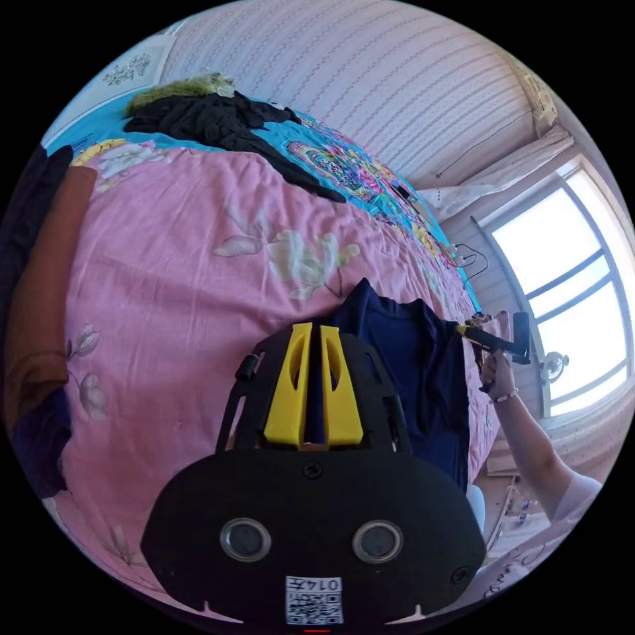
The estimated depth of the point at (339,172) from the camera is 50cm.
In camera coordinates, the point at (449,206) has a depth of 140cm.
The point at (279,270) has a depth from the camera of 21cm.
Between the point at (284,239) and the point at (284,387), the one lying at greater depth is the point at (284,239).
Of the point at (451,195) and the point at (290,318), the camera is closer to the point at (290,318).
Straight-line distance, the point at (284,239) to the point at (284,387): 21cm.
